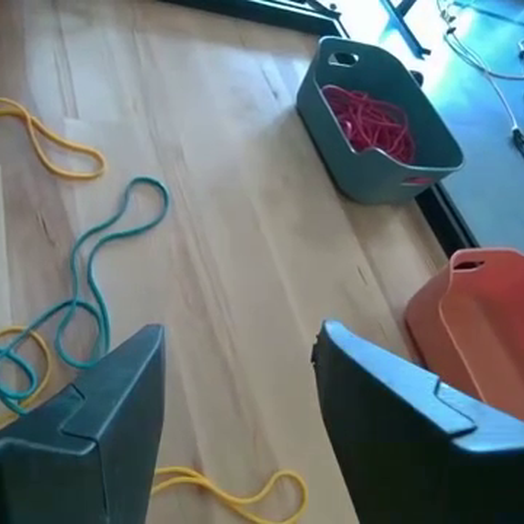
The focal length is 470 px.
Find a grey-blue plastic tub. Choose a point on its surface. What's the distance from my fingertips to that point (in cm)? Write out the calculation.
Where the fingertips would meet: pixel (247, 342), depth ≈ 10.9 cm
Grey-blue plastic tub: pixel (338, 124), depth ≈ 39.2 cm
Forward = object depth - fingertip depth = 39.2 - 10.9 = 28.3 cm
Right of the fingertips ≈ 10.4 cm
Down from the fingertips ≈ -13.3 cm
Straight-line distance = √(forward² + right² + down²) = √(28.3² + 10.4² + (-13.3)²) = 33.0 cm
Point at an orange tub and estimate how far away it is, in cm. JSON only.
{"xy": [520, 342], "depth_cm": 36.2}
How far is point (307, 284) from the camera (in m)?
0.34
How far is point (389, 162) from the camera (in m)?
0.36
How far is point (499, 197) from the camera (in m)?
2.25
